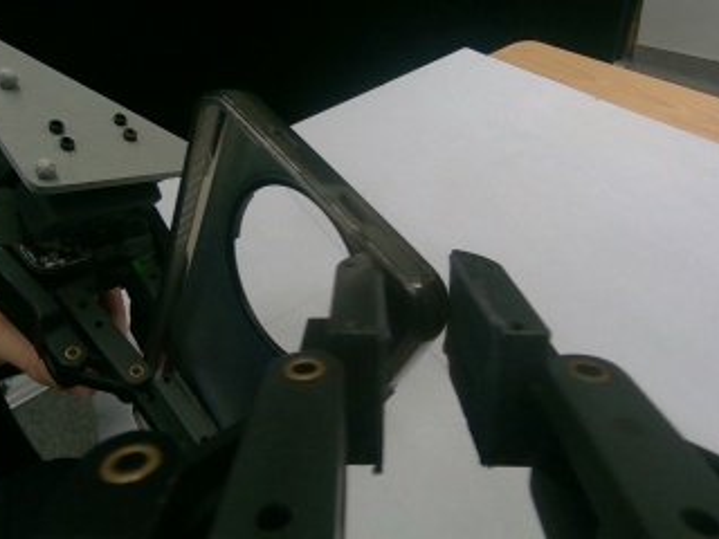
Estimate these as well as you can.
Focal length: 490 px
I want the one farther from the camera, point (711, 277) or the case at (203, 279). That would be point (711, 277).
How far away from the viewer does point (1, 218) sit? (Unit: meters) That's 0.191 m.
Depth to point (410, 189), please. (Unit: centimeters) That's 42.1 cm.
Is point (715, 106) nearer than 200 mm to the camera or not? no
